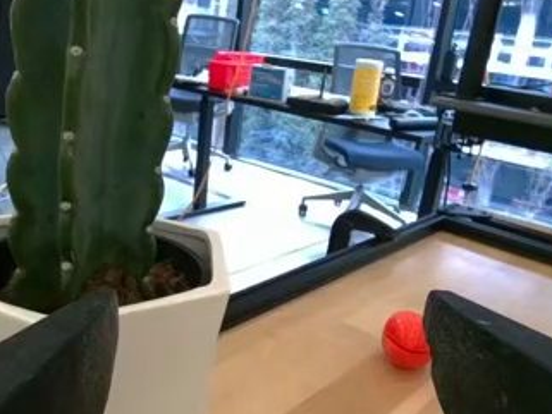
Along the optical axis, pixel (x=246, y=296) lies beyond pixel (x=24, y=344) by 421 millimeters.
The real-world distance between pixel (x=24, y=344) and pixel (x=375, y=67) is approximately 2106 millimeters.
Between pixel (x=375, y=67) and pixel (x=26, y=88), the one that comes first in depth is pixel (x=26, y=88).
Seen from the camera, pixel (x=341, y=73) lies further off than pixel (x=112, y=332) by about 2776 millimeters.
